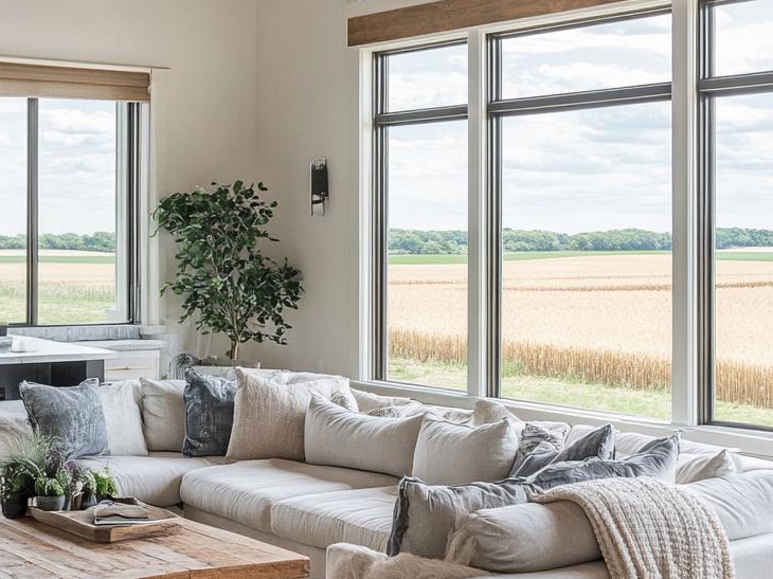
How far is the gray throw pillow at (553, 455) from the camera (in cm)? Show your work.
Opposite edges: (514, 459), (614, 434)
Actual size ≈ 36.2 cm
Size in pixels = √((614 − 514)² + (459 − 434)²) = 103 px
Focal length ≈ 1340 px
Distance from the camera = focal length × actual size ÷ size in pixels = 1340 × 36.2 ÷ 103 = 471.0 cm
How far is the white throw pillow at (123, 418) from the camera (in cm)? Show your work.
Opposite edges: (119, 381), (128, 456)
Actual size ≈ 37.2 cm
Size in pixels = √((128 − 119)² + (456 − 381)²) = 76 px
Distance from the camera = focal length × actual size ÷ size in pixels = 1340 × 37.2 ÷ 76 = 655.9 cm
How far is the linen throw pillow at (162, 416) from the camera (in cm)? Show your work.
Opposite edges: (162, 379), (163, 452)
Actual size ≈ 36.9 cm
Size in pixels = √((163 − 162)² + (452 − 379)²) = 73 px
Distance from the camera = focal length × actual size ÷ size in pixels = 1340 × 36.9 ÷ 73 = 677.3 cm
